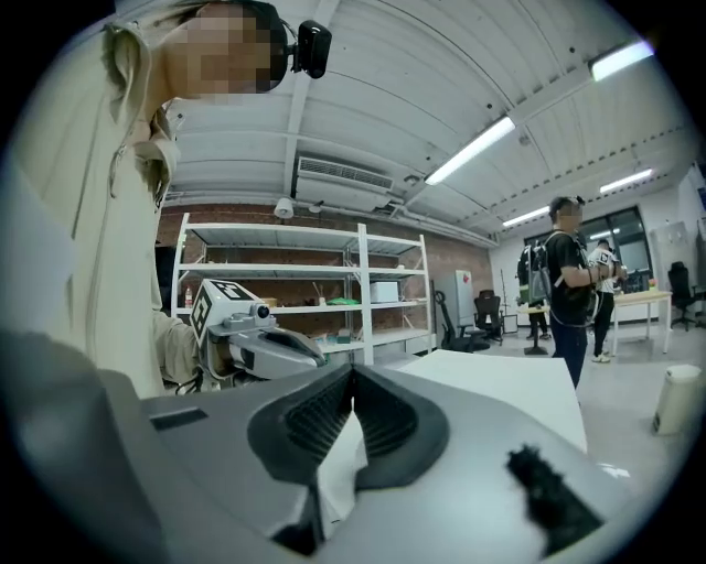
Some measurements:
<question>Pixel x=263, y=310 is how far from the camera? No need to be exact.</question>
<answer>0.2 m.</answer>
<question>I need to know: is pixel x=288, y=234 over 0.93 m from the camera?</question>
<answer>Yes.</answer>
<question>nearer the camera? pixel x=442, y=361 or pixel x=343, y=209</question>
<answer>Pixel x=442, y=361.</answer>
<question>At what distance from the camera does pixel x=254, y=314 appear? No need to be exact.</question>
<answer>0.2 m.</answer>
